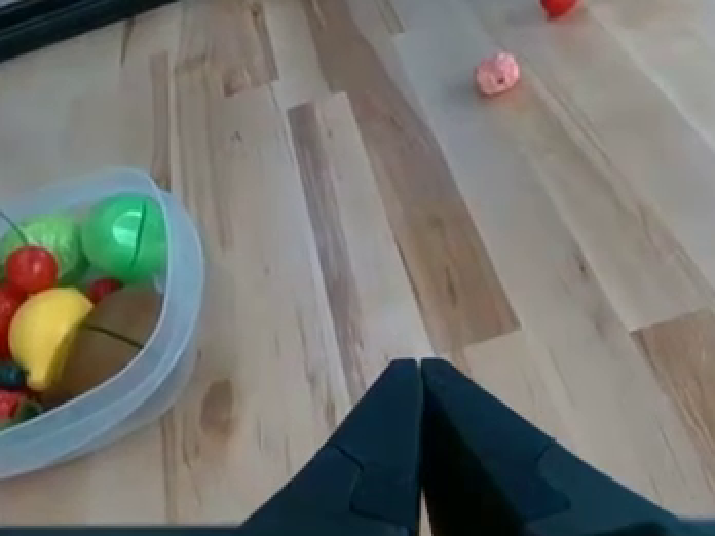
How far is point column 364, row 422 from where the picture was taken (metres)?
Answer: around 0.081 m
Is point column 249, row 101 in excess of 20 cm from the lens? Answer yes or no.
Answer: yes
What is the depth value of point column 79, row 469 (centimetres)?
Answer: around 32.7 cm
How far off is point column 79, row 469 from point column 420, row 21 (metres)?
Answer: around 0.392 m
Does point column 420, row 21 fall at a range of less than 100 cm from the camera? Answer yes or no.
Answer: yes
